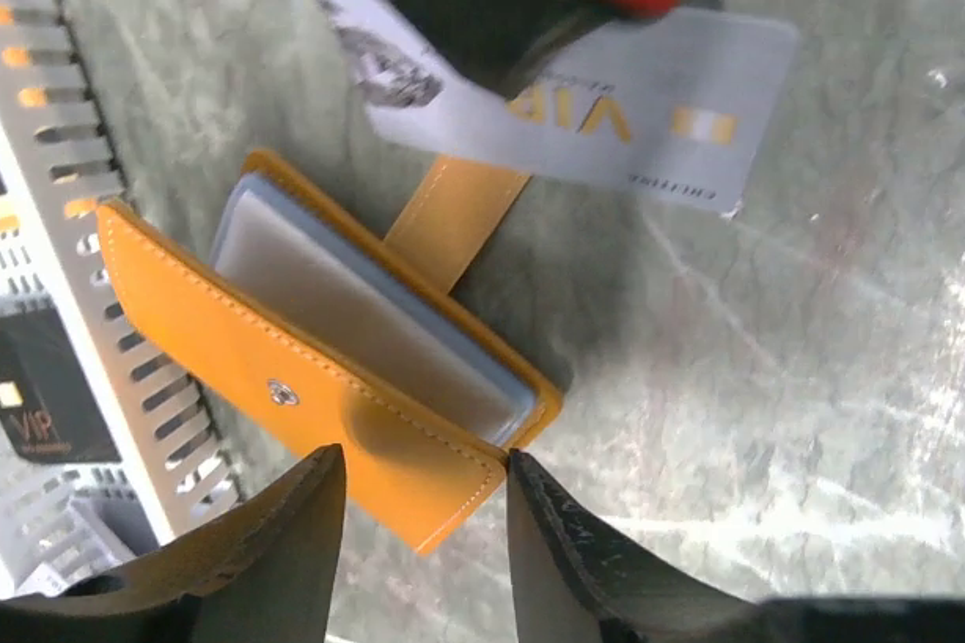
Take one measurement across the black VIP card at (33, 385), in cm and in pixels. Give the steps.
Actual span ≈ 5.5 cm
Edge pixels: (5, 318), (67, 463)
Span in pixels = sqrt((67 - 5)^2 + (463 - 318)^2) = 158 px
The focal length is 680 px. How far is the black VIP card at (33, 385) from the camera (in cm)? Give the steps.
Depth = focal length * actual span / span in pixels = 680 * 5.5 / 158 = 23.7 cm
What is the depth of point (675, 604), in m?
0.07
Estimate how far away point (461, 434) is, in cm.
14.4
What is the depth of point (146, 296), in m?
0.16
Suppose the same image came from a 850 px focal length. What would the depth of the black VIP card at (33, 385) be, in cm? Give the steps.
Depth = focal length * actual span / span in pixels = 850 * 5.5 / 158 = 29.6 cm
